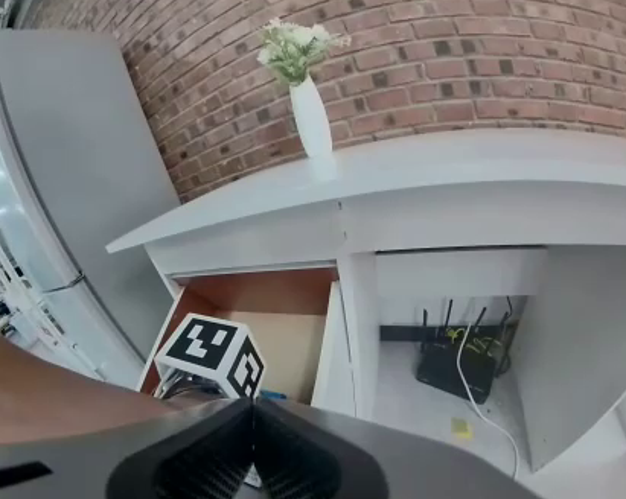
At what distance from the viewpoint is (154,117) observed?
0.733 metres

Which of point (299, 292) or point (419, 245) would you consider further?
point (299, 292)

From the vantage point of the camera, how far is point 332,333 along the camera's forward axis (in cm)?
23.9

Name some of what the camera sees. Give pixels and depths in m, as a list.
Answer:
- router (469, 361): 0.716 m

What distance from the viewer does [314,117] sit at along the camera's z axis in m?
0.515

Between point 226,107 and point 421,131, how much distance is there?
587 millimetres

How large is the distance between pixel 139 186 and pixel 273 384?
0.741 metres

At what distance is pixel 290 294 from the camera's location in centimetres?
32.1

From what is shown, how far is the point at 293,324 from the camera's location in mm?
361

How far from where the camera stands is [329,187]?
156 mm

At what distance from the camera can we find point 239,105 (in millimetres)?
678

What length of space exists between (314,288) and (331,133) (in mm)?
543

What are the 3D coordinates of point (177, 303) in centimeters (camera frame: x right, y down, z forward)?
(-23.0, 8.9, 34.3)

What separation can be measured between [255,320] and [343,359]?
0.608 ft

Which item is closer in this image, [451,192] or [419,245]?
[451,192]

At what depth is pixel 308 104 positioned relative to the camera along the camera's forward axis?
19.78 inches

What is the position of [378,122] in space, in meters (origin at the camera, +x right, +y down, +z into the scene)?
(0.190, -0.353, 0.634)

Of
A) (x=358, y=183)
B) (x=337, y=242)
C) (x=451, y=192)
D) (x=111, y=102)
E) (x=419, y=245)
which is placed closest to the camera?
(x=358, y=183)
